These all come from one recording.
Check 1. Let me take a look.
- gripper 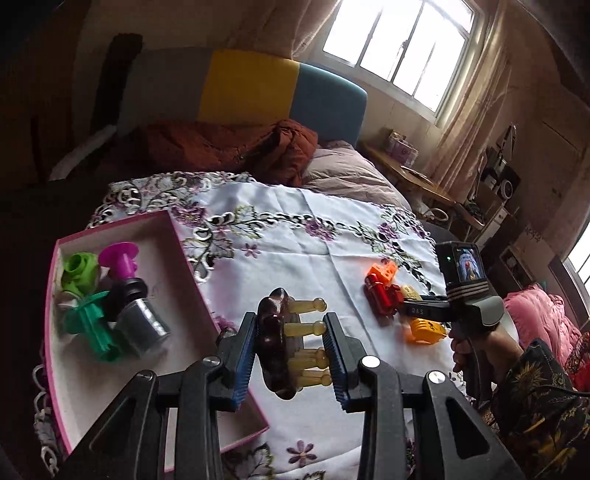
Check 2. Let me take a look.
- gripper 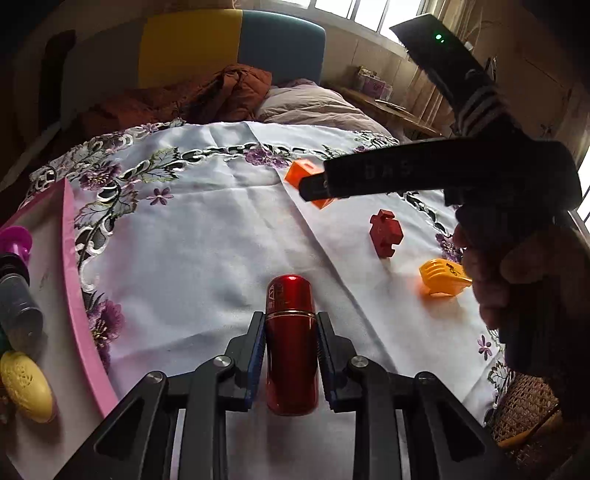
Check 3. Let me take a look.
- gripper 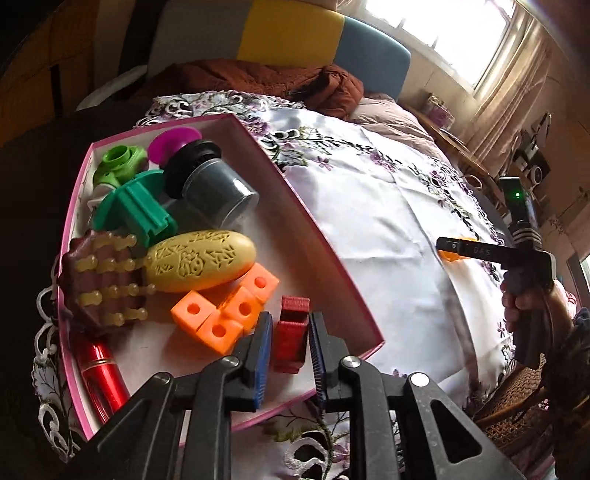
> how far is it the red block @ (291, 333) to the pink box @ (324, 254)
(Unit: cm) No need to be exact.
7 cm
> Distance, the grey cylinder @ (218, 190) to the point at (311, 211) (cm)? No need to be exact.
10 cm
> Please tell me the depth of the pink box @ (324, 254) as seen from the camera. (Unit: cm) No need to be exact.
16 cm
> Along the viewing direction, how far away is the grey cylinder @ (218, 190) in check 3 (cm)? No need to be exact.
15 cm
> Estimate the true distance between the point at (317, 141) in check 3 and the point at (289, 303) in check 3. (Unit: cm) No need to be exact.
29 cm
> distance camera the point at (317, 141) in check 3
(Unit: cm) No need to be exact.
32 cm
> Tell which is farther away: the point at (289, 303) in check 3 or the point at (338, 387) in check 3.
the point at (289, 303) in check 3
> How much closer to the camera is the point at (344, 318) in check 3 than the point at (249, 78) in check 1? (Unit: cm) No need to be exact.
54 cm
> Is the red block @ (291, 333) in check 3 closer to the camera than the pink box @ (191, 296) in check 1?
yes
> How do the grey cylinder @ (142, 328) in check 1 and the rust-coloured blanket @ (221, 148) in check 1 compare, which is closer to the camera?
the grey cylinder
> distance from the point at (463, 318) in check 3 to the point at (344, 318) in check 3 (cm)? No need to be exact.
18 cm
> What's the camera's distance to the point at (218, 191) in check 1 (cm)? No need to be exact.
41 cm
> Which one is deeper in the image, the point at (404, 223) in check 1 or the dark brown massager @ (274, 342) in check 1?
the point at (404, 223) in check 1
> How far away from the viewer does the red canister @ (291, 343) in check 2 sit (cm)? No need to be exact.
10 cm
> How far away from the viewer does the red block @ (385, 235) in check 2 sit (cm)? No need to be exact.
20 cm
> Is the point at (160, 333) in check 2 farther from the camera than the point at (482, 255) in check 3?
no
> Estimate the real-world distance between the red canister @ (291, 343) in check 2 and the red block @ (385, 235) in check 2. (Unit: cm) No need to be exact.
15 cm
